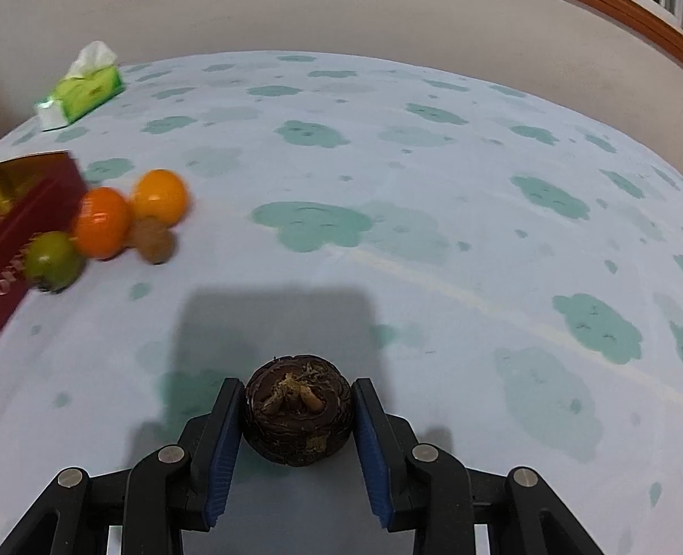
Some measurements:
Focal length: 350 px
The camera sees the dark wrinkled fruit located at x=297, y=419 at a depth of 9.5 cm.
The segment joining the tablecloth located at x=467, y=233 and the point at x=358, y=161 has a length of 9.8 cm.
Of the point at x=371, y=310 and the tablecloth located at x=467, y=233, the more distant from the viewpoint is the tablecloth located at x=467, y=233.
